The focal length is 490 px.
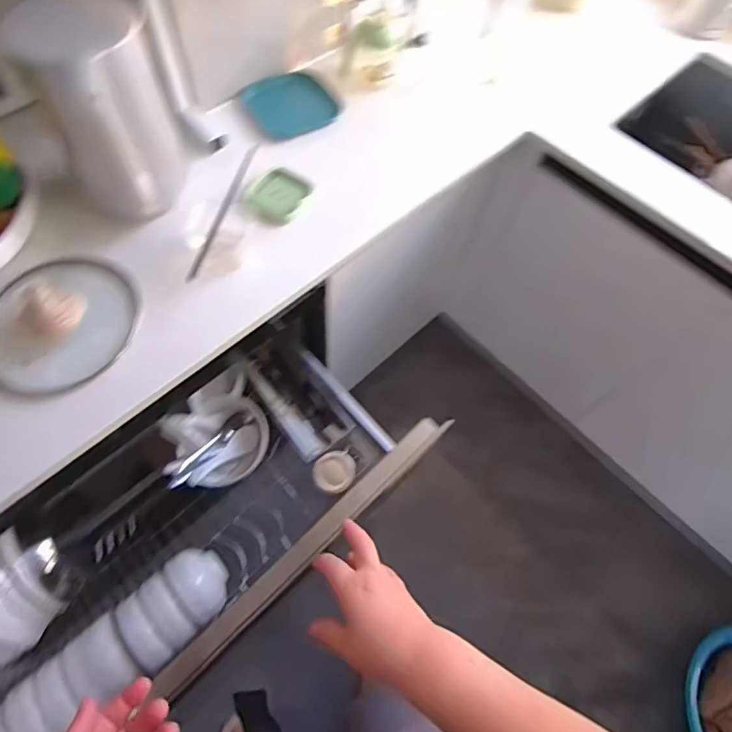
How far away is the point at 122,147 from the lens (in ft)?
1.698

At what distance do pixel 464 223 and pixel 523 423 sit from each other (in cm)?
60.4

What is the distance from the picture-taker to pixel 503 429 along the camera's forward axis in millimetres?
1423

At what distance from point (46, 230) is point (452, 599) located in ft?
4.306

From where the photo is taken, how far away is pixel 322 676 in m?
1.159

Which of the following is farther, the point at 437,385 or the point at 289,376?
the point at 437,385

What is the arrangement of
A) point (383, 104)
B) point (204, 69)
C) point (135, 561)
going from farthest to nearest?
point (135, 561), point (383, 104), point (204, 69)

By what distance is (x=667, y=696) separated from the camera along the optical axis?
4.124 ft

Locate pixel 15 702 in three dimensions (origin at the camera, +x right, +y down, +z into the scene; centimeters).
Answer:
(-47.4, 44.5, 72.1)

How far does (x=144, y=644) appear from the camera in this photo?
0.746 meters

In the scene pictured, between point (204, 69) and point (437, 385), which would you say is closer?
point (204, 69)

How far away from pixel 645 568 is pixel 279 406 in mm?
1033

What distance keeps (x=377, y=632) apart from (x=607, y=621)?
117.5cm

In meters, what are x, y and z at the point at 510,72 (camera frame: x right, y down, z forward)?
(0.255, -0.520, 0.810)

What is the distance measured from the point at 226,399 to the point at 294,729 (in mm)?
725

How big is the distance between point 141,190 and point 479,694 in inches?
23.98

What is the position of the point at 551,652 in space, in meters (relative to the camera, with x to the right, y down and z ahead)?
(0.474, 0.717, 1.384)

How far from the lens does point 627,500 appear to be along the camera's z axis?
4.419ft

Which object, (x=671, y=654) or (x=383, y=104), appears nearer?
(x=383, y=104)

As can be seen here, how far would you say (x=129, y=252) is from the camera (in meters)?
0.614

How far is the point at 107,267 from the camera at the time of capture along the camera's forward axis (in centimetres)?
60.7

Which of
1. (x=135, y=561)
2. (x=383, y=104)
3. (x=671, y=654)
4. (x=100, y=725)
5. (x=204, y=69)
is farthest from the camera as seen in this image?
(x=671, y=654)

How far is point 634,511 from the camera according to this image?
1337mm
